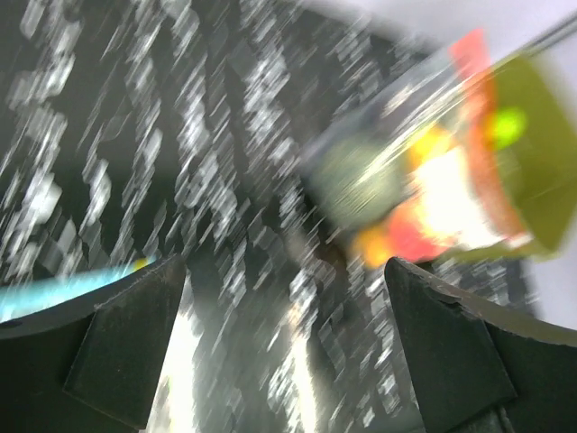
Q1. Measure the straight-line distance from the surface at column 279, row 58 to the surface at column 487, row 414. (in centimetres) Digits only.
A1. 60.1

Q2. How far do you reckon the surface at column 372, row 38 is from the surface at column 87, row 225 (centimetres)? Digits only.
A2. 65.1

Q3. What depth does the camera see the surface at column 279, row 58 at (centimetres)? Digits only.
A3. 58.5

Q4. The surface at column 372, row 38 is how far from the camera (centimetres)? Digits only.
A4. 72.8

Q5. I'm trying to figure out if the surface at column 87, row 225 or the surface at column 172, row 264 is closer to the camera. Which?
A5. surface at column 172, row 264

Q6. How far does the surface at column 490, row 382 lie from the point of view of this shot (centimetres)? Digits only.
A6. 7.3

